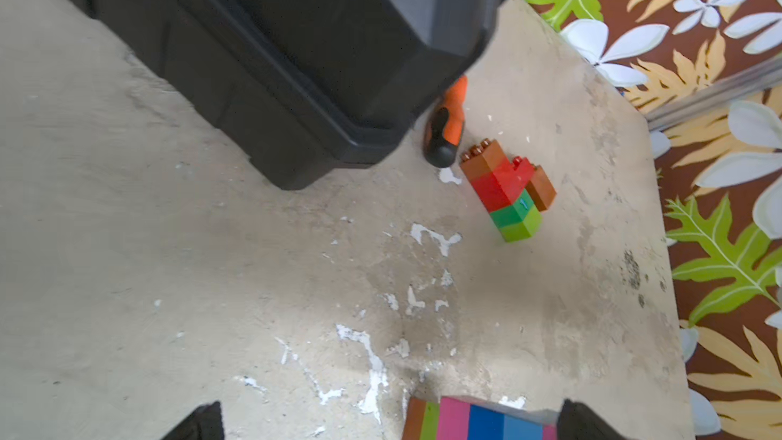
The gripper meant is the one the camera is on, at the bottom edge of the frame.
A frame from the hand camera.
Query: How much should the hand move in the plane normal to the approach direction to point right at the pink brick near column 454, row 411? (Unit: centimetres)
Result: Move the gripper 3.4 centimetres to the right and 9.5 centimetres down.
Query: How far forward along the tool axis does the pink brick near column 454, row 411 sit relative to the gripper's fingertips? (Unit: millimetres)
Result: Looks like 75 millimetres.
